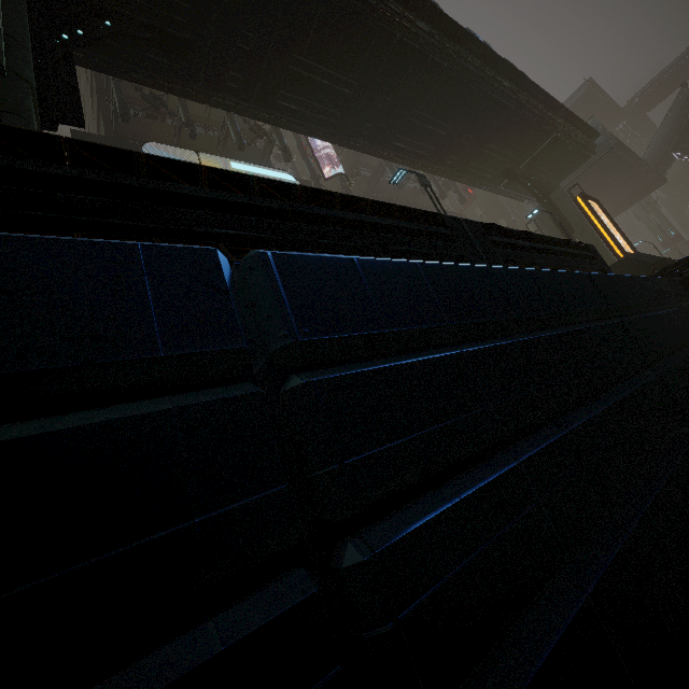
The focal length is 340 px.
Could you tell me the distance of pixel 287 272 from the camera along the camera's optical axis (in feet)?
7.63

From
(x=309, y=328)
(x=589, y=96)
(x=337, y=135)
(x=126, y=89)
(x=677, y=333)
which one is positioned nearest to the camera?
(x=309, y=328)

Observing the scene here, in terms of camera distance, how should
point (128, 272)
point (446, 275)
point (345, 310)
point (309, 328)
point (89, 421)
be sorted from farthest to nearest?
1. point (446, 275)
2. point (345, 310)
3. point (309, 328)
4. point (128, 272)
5. point (89, 421)

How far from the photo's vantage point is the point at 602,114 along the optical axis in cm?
4812

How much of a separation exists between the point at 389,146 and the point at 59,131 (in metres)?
83.7

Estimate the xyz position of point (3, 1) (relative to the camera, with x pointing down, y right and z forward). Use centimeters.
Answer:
(-593, -590, 596)

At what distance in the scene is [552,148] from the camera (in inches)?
835

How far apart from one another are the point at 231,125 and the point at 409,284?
20.0m

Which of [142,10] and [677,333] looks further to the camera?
[142,10]

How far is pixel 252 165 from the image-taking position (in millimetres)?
19219

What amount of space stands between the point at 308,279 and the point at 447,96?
17198 millimetres

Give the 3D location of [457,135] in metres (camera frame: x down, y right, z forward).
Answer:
(-10.59, 5.69, 17.42)

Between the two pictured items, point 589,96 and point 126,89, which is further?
point 589,96

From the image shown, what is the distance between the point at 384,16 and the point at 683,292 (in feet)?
41.5

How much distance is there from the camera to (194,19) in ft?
32.3

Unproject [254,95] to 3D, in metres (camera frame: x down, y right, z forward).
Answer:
(-8.88, -3.20, 12.27)

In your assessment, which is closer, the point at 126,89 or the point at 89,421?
the point at 89,421

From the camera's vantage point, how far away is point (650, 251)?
6756cm

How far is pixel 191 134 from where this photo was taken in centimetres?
1638

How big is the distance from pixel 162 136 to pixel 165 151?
10.5ft

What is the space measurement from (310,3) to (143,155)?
1167cm

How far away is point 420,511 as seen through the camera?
80.2 inches

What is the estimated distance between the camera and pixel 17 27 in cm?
593
